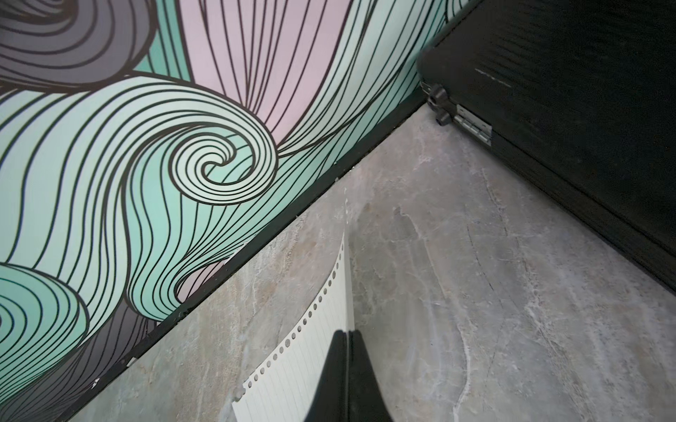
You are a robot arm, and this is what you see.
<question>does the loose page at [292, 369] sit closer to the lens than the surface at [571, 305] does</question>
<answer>No.</answer>
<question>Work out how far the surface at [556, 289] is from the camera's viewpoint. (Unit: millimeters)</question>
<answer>It's about 152 mm away.</answer>
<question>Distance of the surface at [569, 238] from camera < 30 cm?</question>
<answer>Yes.</answer>
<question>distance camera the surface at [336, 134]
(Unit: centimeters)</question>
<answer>It's 28.1 cm away.</answer>
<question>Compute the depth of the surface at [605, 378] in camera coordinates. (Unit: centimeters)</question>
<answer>13.0 cm from the camera.</answer>
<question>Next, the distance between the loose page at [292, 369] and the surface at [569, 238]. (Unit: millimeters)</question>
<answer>Approximately 236 mm.</answer>
